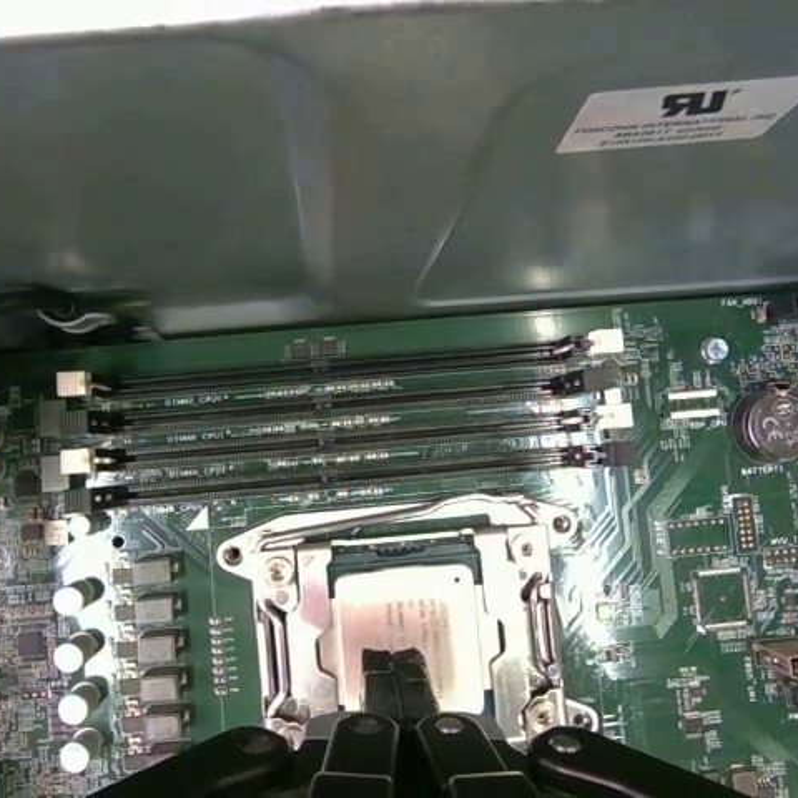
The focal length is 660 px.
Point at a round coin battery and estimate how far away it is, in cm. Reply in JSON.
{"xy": [770, 426], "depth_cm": 18.8}
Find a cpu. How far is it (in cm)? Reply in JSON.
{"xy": [401, 629], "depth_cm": 17.9}
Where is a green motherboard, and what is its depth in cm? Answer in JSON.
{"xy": [750, 582], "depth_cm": 19.0}
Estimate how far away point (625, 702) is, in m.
0.19
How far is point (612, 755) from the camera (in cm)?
10.0
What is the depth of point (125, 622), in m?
0.18
